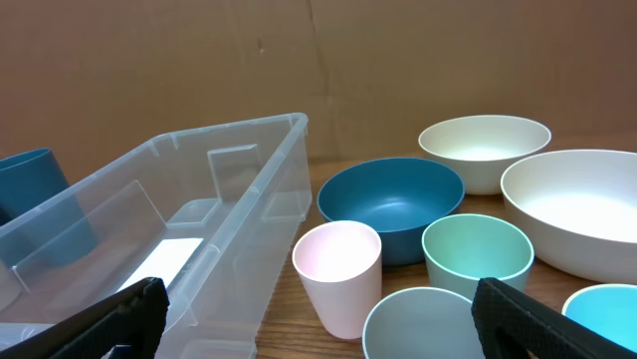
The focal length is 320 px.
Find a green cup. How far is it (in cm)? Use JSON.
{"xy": [476, 247], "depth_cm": 27.8}
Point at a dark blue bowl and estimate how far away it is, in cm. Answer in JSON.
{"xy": [392, 193], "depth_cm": 45.5}
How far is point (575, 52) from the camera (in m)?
0.50
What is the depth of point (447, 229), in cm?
27.9
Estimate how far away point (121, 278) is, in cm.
42.9
